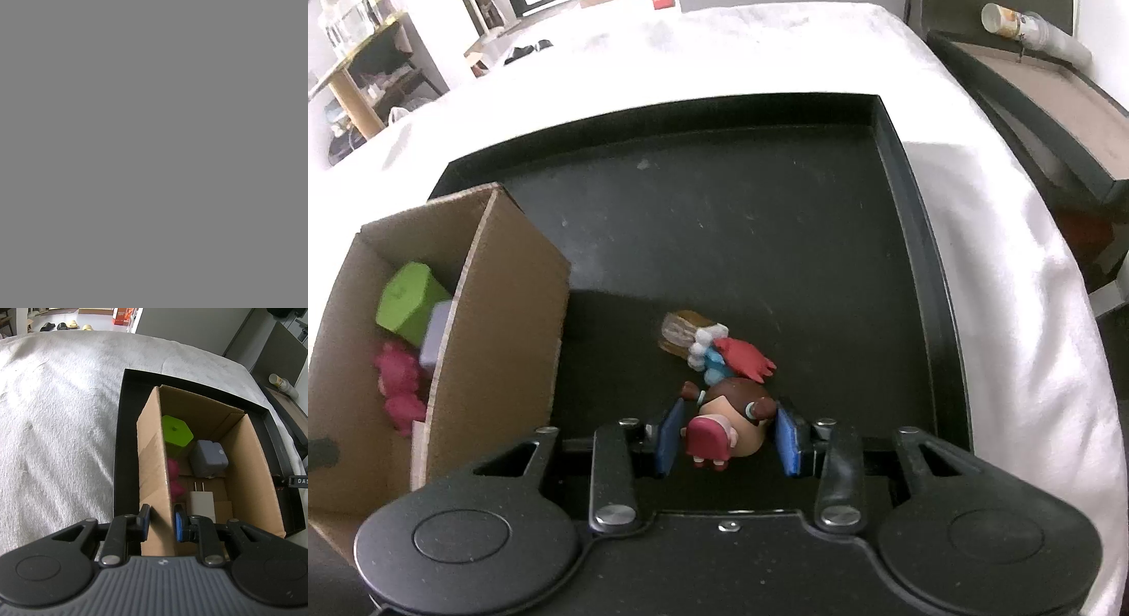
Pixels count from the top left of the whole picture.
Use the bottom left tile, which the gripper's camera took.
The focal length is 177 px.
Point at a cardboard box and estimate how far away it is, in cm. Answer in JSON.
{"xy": [247, 474], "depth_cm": 23.6}
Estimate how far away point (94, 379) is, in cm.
32.2
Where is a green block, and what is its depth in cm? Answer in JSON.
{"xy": [176, 433], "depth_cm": 22.9}
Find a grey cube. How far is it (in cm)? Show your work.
Position in the image: (209, 458)
Opposite edges: (189, 458), (228, 460)
Span in the image = √((228 − 189)² + (460 − 458)²) = 39 px
True span ≈ 5.6 cm
Depth = focal length × true span / span in the image = 177 × 5.6 / 39 = 25.4 cm
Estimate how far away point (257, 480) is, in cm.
21.8
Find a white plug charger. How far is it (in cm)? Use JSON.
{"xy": [201, 502], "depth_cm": 22.1}
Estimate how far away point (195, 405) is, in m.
0.23
